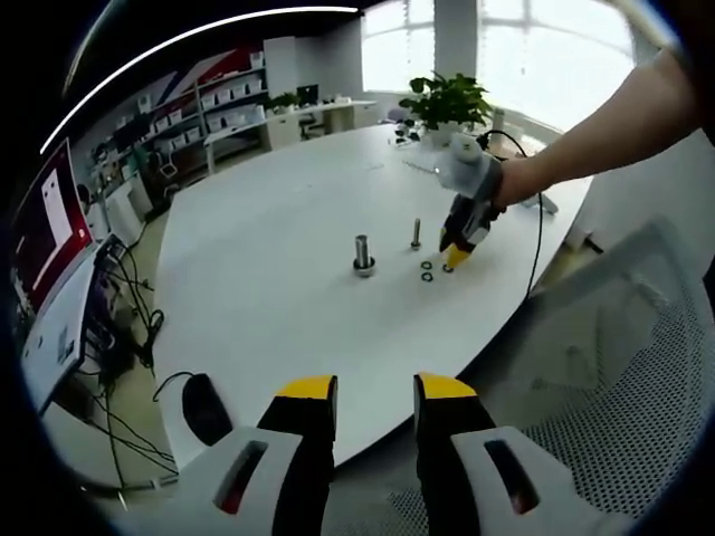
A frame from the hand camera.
The camera is separated from point (x=284, y=274) by 0.393 meters.
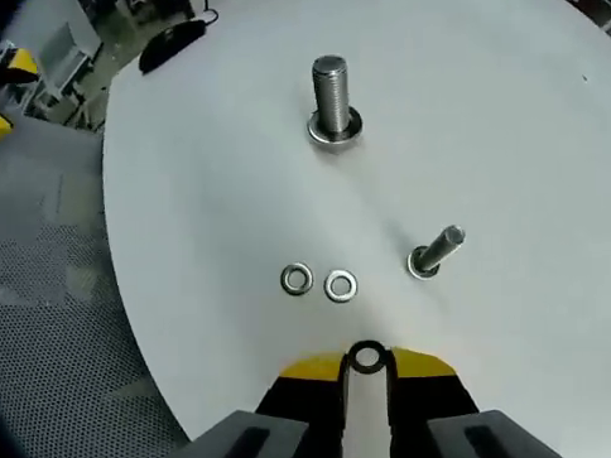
The camera is separated from point (x=568, y=353) by 0.102 meters.
